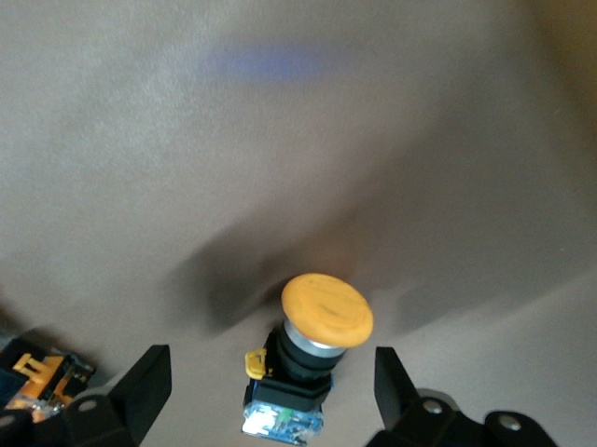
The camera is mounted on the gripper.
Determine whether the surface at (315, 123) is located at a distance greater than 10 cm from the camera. yes
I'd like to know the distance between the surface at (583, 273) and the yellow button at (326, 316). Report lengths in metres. Roughly 0.121 m.
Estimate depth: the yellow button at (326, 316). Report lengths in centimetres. I'd say 13.8 cm.
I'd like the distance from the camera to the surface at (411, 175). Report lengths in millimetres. That's 144 mm.
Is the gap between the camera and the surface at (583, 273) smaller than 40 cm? yes
